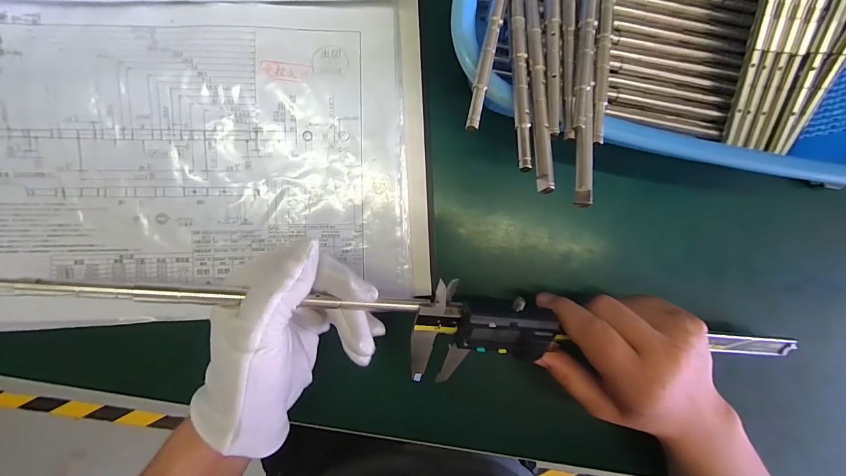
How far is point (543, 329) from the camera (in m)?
0.234
